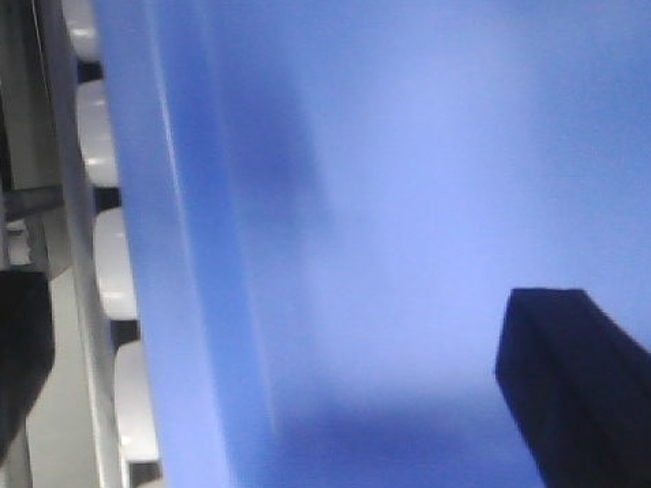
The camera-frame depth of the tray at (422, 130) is 0.217m.
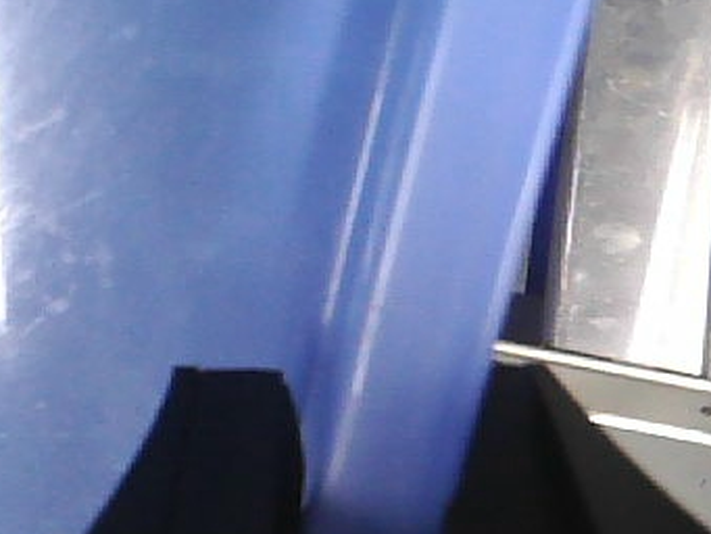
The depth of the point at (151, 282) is 0.170m.
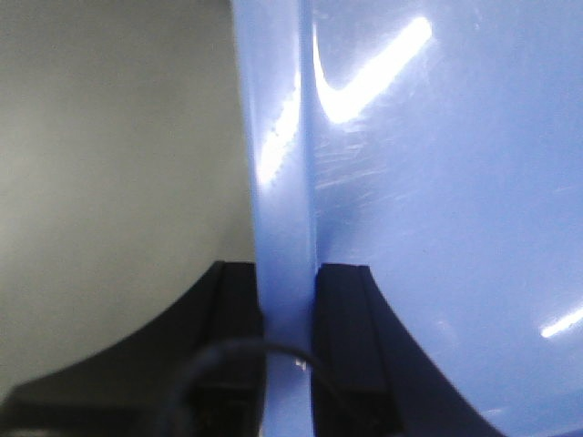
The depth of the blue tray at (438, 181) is 0.152m.
